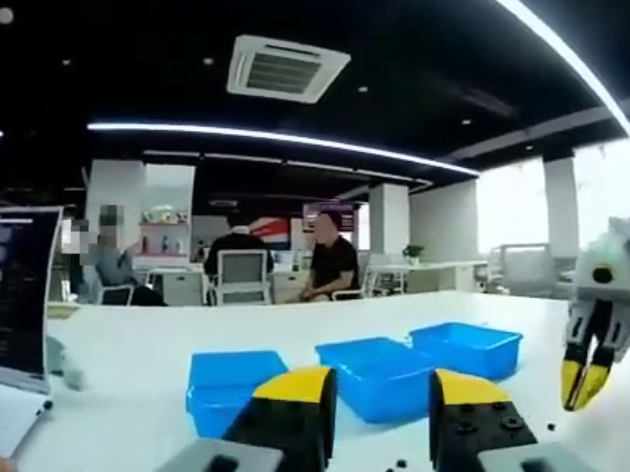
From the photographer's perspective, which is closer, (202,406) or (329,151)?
(202,406)

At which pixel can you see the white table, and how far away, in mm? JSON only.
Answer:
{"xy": [130, 365], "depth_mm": 435}

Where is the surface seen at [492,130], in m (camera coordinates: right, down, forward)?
(2.389, -1.475, 3.609)

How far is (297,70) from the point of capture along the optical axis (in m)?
2.391

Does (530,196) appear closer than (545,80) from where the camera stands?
No

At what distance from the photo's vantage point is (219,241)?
268.8 centimetres

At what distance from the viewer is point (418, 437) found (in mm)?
257

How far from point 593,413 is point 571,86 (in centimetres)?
364.5

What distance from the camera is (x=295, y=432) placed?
7.0 cm

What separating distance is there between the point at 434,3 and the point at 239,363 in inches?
95.52

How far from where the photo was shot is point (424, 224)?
515.1cm

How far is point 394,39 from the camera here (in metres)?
2.143

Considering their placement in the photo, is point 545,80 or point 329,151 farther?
point 329,151

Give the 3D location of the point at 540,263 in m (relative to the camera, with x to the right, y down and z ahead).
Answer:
(1.755, 0.230, 1.976)

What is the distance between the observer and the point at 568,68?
1.945 metres

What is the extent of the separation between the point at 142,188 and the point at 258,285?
7.967ft

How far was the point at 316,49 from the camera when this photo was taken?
2.113m

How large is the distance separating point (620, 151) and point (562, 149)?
3.158 ft
